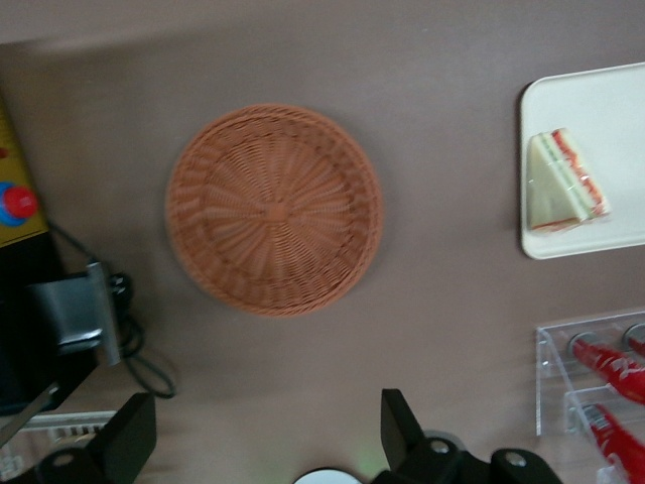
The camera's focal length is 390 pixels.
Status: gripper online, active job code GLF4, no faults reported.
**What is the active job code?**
The active job code is GLF4.

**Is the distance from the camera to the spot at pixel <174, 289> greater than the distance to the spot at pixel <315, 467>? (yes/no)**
No

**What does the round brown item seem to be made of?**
Woven wicker

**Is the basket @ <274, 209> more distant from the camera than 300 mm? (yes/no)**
Yes

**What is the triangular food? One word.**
Sandwich

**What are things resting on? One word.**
Table

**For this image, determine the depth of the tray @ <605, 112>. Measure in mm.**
552 mm

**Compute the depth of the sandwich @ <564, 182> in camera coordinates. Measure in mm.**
541 mm

